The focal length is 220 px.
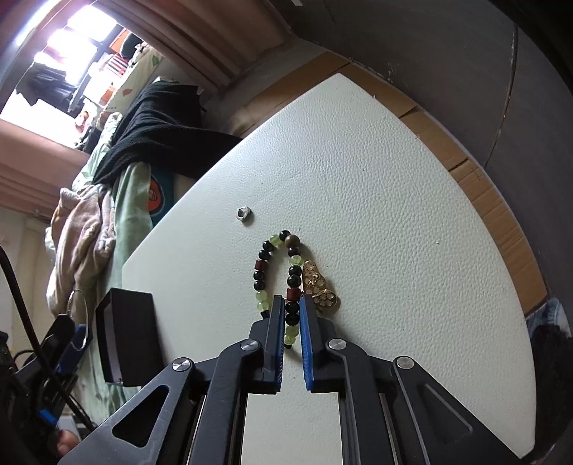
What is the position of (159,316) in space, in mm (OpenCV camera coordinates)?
(-155, 83, 220)

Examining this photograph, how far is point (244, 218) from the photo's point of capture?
17.6cm

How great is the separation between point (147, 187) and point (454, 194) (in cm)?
62.1

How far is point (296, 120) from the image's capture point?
0.566 feet

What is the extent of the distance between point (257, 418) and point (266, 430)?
0.043 feet

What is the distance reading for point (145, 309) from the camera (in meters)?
0.217

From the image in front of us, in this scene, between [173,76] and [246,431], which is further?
[173,76]

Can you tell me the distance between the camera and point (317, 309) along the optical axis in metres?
0.128

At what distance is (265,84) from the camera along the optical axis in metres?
0.965

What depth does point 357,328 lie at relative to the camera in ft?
0.379

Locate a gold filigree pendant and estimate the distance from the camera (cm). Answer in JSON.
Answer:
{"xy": [319, 286], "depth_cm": 12.8}

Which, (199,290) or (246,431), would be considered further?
(199,290)

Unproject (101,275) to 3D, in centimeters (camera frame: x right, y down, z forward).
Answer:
(-44.9, 7.0, 38.2)

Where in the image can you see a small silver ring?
(244,213)

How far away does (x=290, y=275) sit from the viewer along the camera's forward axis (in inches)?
5.23

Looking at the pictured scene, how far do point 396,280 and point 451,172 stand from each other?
0.563 meters

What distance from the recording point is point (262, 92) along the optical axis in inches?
37.67

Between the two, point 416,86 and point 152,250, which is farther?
point 416,86

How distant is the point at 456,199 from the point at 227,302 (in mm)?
176
